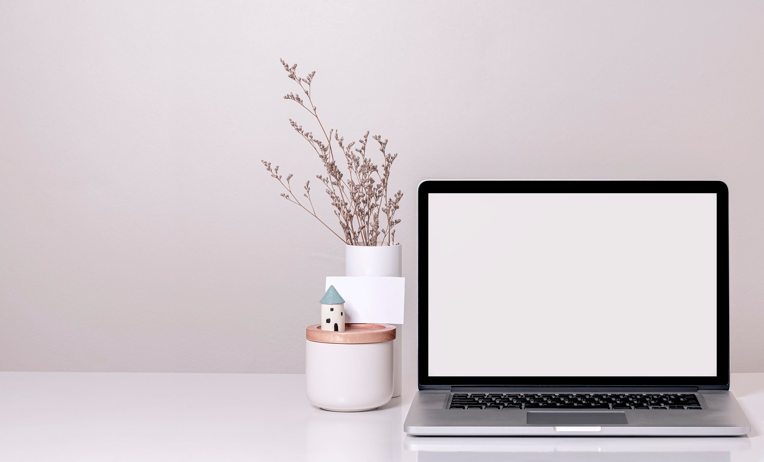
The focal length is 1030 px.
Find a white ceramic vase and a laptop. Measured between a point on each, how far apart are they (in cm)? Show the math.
White ceramic vase: at (378, 268), depth ≈ 122.4 cm
Laptop: at (572, 308), depth ≈ 119.0 cm
Gap across the image ≈ 22.9 cm
Depth gap = 122.4 - 119.0 = 3.4 cm
Total distance = sqrt(gap across the image^2 + depth gap^2) = sqrt(22.9^2 + 3.4^2) = 23.2 cm
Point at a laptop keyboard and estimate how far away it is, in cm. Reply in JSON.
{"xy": [572, 400], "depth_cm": 112.5}
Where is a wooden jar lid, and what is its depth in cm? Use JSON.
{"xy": [352, 334], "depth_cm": 115.4}
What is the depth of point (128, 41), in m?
1.465
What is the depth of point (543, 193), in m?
1.196
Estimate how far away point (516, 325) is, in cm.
119.1
